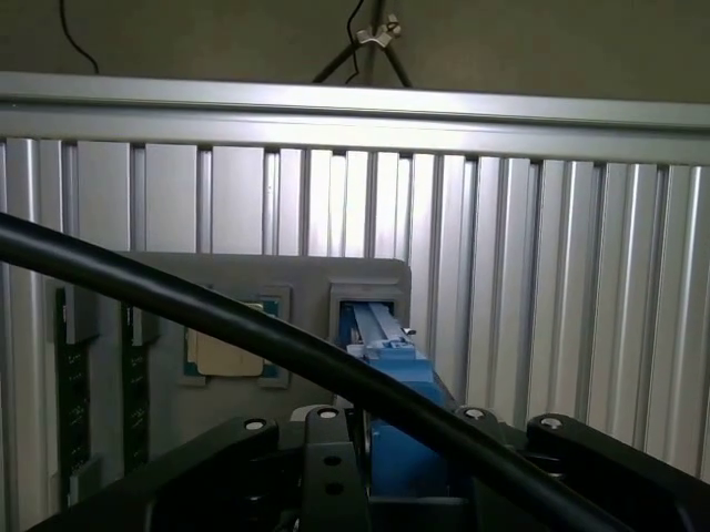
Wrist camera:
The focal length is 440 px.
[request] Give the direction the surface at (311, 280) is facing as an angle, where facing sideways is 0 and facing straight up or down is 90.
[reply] 81°
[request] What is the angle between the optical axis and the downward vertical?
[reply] 4°
